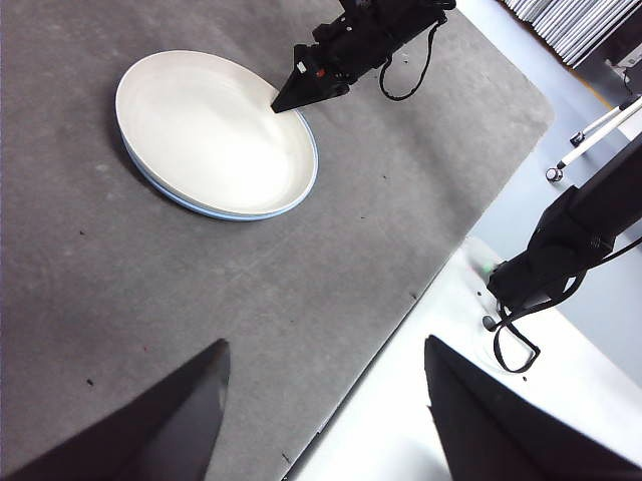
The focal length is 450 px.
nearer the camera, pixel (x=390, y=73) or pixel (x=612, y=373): pixel (x=612, y=373)
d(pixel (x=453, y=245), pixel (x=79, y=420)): 17.3in
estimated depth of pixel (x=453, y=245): 22.8in
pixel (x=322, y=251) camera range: 19.0in
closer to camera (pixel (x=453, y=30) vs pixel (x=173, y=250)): pixel (x=173, y=250)
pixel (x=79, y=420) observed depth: 12.4in
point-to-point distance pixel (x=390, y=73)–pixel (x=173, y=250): 18.2in
